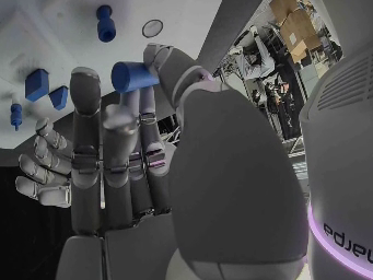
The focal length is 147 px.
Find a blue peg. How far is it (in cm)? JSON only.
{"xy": [105, 24], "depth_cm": 8.3}
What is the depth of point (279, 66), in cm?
209.4
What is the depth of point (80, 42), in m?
0.100
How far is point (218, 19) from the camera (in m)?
0.173
